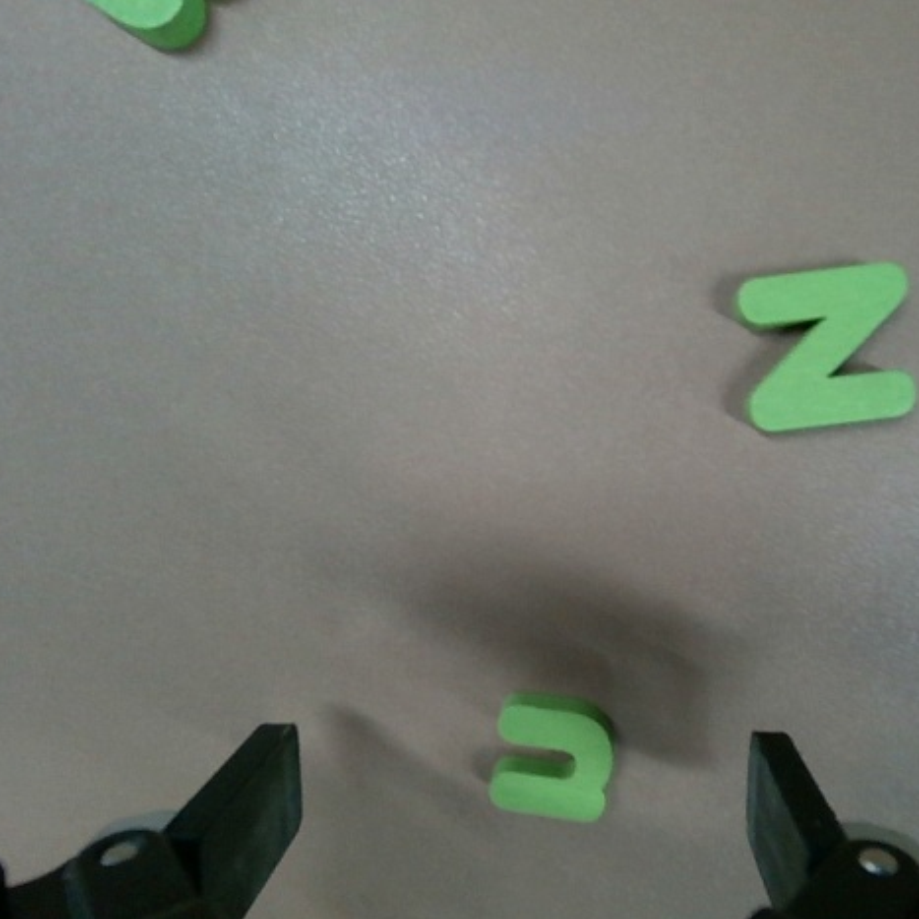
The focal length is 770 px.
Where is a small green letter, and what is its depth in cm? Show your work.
Position in the image: (538, 721)
Endpoints: (546, 814), (562, 697)
Apparent span = √((562 - 546)² + (814 - 697)²) = 118 px
Physical span ≈ 2.5 cm
Depth = focal length · physical span / apparent span = 770 · 2.5 / 118 = 16.3 cm
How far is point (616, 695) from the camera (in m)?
0.161
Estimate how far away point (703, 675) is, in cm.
16.0
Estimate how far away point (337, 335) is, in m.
0.155
